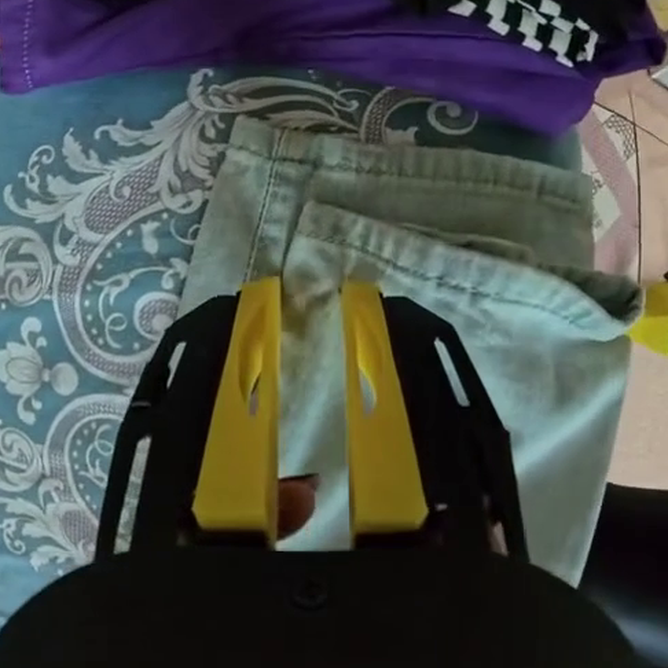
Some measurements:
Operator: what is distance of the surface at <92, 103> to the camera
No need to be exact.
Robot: 27 centimeters
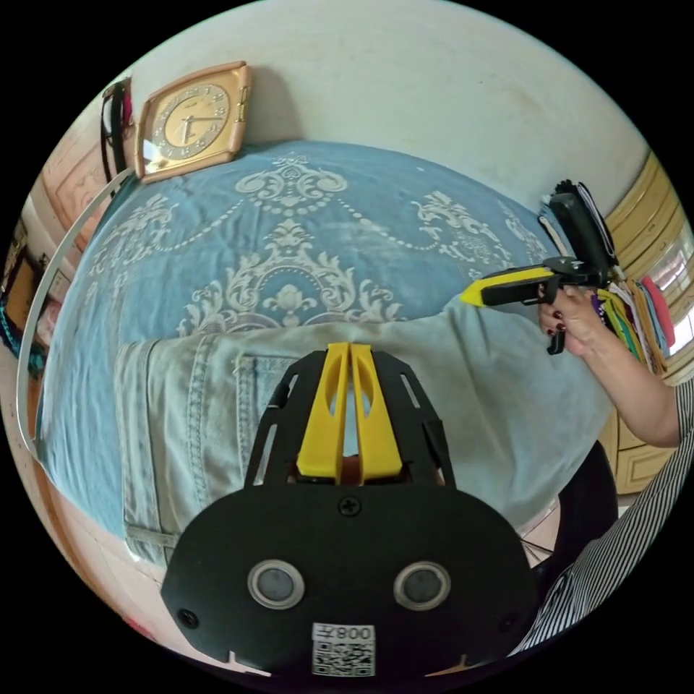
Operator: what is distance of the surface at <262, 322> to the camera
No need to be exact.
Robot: 36 centimeters
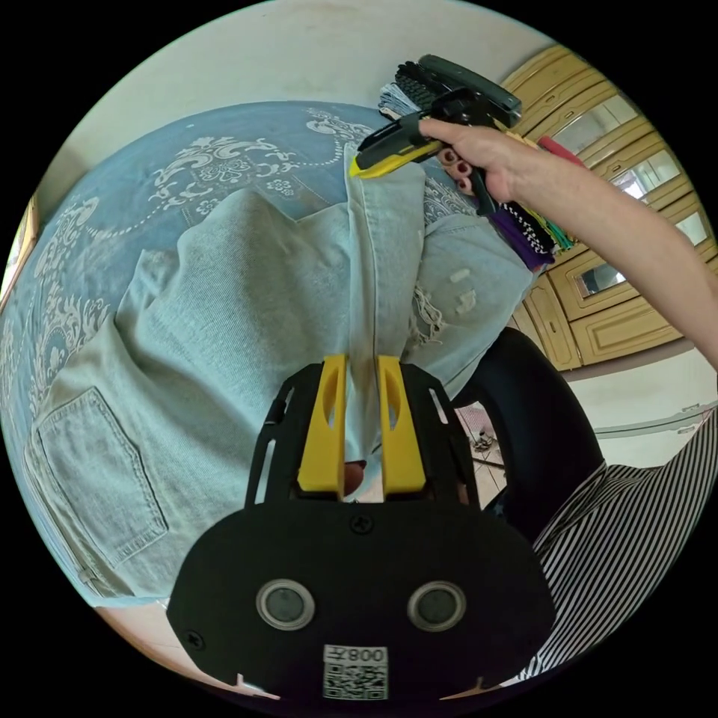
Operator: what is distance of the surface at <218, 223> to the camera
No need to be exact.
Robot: 19 centimeters
